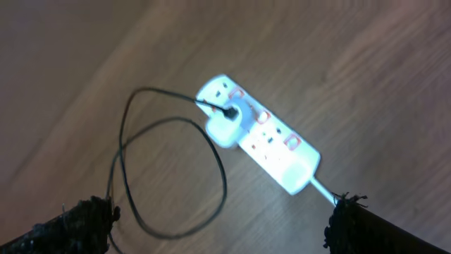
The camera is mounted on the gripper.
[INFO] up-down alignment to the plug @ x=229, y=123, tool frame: 5.3 cm down
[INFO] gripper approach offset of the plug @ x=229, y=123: 20.7 cm
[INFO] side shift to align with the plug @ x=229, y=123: 0.6 cm right
